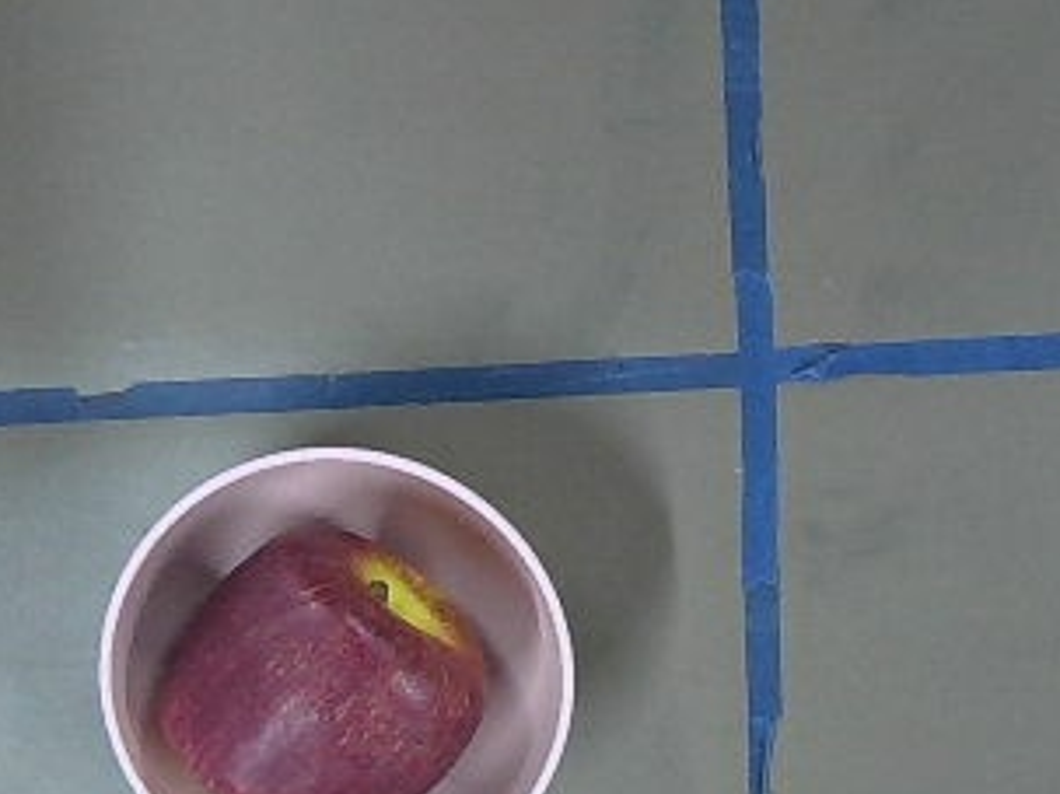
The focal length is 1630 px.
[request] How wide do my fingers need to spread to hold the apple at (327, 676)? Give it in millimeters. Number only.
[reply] 75
